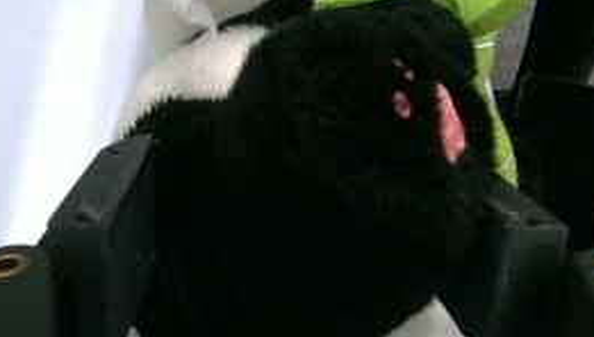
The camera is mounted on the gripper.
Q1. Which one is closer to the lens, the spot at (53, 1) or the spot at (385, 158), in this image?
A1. The spot at (385, 158).

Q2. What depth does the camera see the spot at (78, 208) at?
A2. Roughly 70 mm.

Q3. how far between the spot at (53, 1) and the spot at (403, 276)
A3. Roughly 312 mm.

